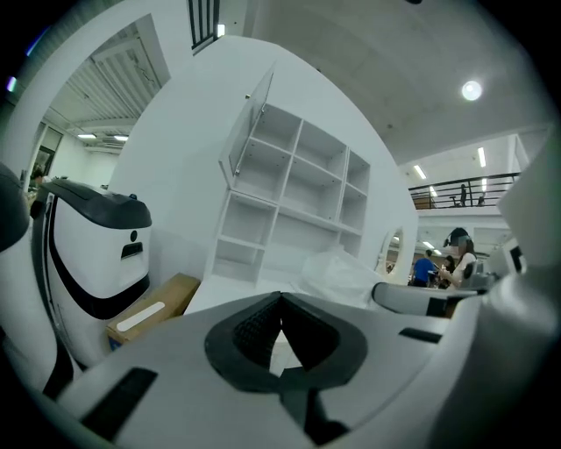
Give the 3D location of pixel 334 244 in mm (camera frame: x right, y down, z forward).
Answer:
(507, 172, 1164)

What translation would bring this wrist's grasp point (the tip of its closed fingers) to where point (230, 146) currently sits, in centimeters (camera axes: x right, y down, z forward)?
(-17.1, -31.4, 27.6)

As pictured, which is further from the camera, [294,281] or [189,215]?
[294,281]

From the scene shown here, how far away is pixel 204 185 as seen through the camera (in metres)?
0.878

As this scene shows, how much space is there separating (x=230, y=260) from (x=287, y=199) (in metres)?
0.622

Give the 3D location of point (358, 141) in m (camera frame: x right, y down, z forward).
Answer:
(0.963, -1.020, 1.306)

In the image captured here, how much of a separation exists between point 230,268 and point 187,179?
29.04 inches

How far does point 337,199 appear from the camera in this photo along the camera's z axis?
34.75 inches

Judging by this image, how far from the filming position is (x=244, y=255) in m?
0.944

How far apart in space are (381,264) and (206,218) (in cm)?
188.3

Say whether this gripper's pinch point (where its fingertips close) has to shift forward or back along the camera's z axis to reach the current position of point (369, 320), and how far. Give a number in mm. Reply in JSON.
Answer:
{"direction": "back", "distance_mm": 56}

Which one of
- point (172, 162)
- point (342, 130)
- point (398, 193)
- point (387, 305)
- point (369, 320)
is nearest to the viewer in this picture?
point (369, 320)

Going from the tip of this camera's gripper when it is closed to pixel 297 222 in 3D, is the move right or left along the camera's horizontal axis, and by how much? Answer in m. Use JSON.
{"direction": "right", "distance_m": 0.138}

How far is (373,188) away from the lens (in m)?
1.347

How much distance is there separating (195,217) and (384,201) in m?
2.020

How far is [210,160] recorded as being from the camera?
88.7 cm

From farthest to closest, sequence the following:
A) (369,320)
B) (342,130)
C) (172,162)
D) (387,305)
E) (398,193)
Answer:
(398,193) → (342,130) → (172,162) → (387,305) → (369,320)

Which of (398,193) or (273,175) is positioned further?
(398,193)

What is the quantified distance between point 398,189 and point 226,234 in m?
2.298

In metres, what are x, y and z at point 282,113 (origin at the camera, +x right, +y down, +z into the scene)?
(0.023, -0.793, 0.772)

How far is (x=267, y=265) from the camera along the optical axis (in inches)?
39.06

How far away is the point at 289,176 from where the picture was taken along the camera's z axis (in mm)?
1022

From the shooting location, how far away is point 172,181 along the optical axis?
0.809 m

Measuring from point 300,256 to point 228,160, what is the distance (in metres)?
0.883

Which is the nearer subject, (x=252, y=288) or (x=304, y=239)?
(x=252, y=288)

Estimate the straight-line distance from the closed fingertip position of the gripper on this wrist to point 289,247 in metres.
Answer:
0.944

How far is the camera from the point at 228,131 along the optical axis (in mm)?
917
